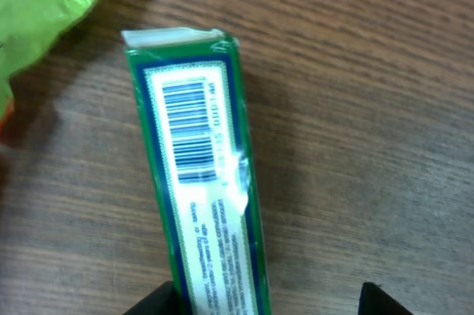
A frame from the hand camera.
> L/R offset to the green snack packet at pixel column 184, row 59 from the tips?
Left 1.8 cm
> Give me the in-plane correction for aiming the gripper at the snack bag at pixel column 8, row 30.
Left 6.3 cm / up 7.2 cm
> If the hand keeps moving straight where it points, how far until the fingertips are level with the snack bag at pixel column 8, row 30?
1.3 cm
> image from the wrist: is it up or down to get on the green snack packet at pixel column 184, row 59
Up
